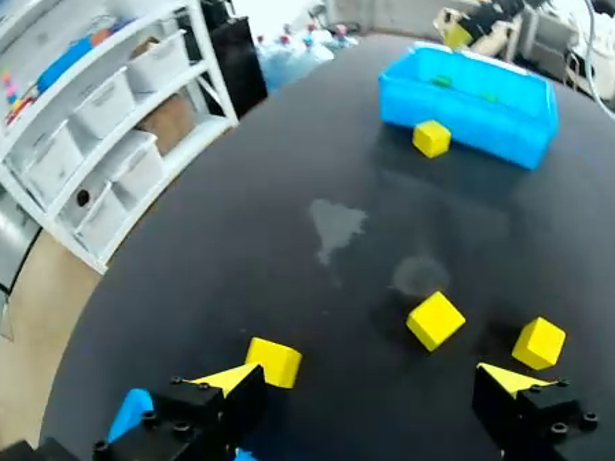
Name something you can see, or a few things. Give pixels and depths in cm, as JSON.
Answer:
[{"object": "yellow cube", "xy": [275, 362], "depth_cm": 19.1}]

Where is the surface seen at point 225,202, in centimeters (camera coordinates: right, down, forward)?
(-9.9, -3.5, 33.9)

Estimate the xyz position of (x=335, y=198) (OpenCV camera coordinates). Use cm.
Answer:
(2.9, -3.4, 30.7)

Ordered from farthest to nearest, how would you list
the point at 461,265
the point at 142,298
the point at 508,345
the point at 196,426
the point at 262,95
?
the point at 262,95, the point at 142,298, the point at 461,265, the point at 508,345, the point at 196,426

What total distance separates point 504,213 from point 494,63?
0.264 meters

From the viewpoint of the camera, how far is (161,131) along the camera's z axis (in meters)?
1.414

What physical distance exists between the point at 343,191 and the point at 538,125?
237 millimetres

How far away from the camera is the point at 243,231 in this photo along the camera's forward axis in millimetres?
307

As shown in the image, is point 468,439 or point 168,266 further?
point 168,266

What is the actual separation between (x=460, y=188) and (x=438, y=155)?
0.059 metres

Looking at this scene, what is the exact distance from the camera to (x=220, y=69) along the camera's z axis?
56.52 inches

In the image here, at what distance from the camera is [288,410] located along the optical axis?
0.196 m

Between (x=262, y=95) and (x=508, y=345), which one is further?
(x=262, y=95)

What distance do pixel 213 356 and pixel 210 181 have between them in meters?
0.225

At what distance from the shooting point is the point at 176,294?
0.920 ft

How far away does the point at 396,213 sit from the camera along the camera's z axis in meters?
0.280

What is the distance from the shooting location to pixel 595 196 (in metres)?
0.236

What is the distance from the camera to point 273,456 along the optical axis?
0.176m
